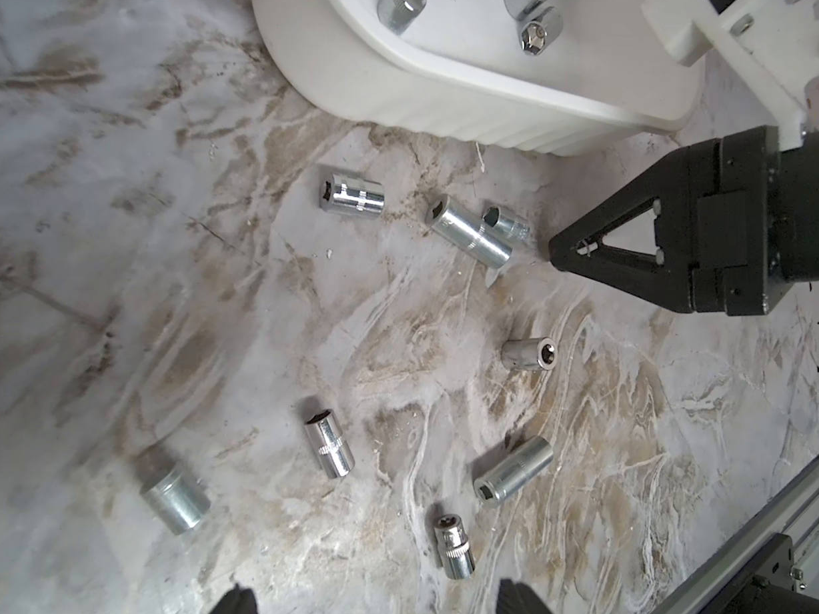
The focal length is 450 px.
Looking at the short socket near (x=506, y=223) and the storage box near (x=441, y=98), the one lying farther from the gripper's fingertips is the short socket.
From the long socket near (x=469, y=239), the jaws are off to the left as seen in the photo.
In image terms, the vertical direction the long socket near (x=469, y=239) must move to reach the storage box near (x=441, y=98) is up.
